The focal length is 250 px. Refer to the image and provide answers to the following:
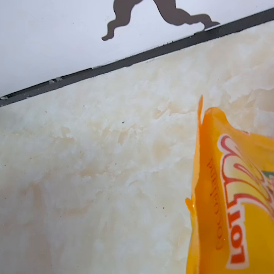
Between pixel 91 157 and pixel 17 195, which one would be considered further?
pixel 17 195

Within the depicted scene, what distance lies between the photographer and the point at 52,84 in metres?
0.573

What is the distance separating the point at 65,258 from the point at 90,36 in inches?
12.60

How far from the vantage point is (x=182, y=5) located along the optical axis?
0.354 m

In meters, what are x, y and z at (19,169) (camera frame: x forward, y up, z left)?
(0.503, -0.055, 0.196)

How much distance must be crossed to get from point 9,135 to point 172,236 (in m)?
0.436

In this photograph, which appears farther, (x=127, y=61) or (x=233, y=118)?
(x=127, y=61)

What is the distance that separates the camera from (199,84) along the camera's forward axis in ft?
1.022

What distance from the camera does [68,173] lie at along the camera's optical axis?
0.411 meters

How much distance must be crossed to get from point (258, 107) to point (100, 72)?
0.326 meters

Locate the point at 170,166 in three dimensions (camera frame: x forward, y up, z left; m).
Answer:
(0.294, -0.032, -0.042)

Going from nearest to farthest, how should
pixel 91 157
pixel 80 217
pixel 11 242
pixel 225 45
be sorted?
pixel 225 45
pixel 80 217
pixel 91 157
pixel 11 242

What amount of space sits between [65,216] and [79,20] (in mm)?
280

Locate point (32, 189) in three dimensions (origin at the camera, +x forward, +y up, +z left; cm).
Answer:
(45.5, -8.1, 16.0)

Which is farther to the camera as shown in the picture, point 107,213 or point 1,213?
point 1,213

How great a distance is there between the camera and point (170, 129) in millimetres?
315

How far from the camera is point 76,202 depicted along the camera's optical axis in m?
0.374

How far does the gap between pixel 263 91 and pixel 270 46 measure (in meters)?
0.055

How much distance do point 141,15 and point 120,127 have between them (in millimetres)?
159

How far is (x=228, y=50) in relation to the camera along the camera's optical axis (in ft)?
0.991

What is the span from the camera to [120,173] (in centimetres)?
34.3

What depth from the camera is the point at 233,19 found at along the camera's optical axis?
33.8 centimetres

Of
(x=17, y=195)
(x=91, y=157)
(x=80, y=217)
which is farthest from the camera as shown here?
(x=17, y=195)
